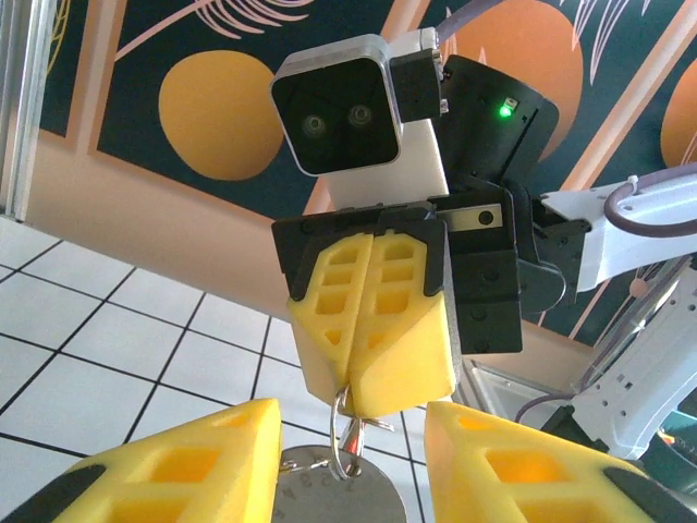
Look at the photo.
How distant is the point at column 90, row 37 from the point at column 293, row 376? In millimetres, please. Just the number. 511
How much extra depth does the point at column 668, row 430 have over the point at column 293, row 376? In millimetres, please. Just the number. 136
Which is nearer in depth, the point at column 487, row 87 or the point at column 90, row 37? point at column 487, row 87
